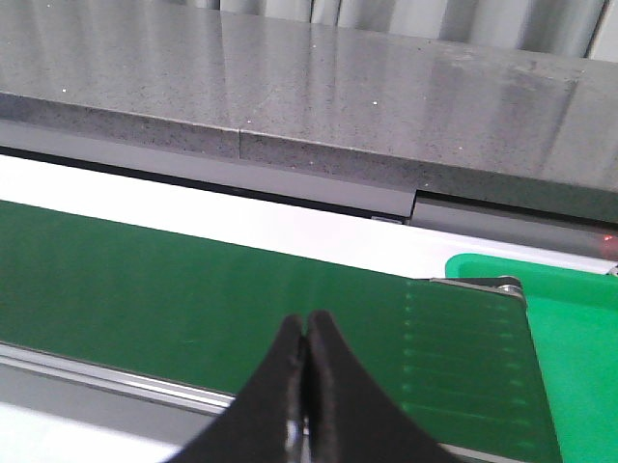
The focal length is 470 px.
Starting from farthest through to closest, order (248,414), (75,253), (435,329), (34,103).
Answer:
(34,103), (75,253), (435,329), (248,414)

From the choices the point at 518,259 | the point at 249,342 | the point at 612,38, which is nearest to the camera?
the point at 249,342

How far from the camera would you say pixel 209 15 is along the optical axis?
1031 millimetres

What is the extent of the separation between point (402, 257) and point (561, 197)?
18.7 centimetres

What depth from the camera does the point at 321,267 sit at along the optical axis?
41.1 centimetres

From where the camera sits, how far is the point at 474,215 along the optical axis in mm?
580

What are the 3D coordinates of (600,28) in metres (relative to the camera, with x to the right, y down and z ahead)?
(0.606, -0.396, 0.986)

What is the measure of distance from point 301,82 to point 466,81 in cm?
29.2

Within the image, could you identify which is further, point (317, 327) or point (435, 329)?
point (435, 329)

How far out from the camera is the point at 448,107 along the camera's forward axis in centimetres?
69.4

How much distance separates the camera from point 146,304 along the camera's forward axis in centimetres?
36.1

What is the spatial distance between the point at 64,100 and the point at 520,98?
0.660 m

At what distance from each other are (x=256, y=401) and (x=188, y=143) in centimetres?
54.3

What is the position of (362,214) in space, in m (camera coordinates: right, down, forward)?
(0.073, -0.007, 0.611)

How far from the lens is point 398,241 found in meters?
0.566

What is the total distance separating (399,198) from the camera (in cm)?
58.6

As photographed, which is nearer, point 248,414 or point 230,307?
point 248,414

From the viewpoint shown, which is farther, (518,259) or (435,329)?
(518,259)

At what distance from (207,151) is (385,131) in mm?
226

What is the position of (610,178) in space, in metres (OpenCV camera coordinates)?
(0.344, -0.047, 0.541)

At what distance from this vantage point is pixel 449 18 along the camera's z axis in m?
1.042

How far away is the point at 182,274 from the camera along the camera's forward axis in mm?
390

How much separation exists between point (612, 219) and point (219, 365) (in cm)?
46.3
